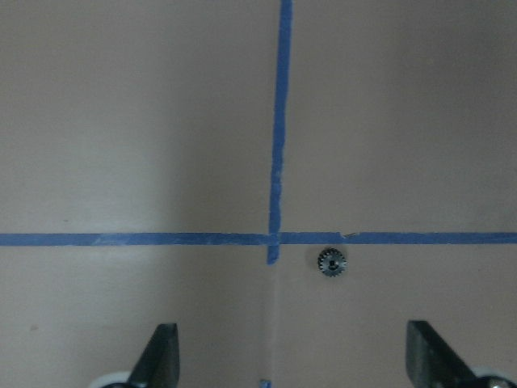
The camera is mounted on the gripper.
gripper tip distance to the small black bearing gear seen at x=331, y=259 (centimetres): 16
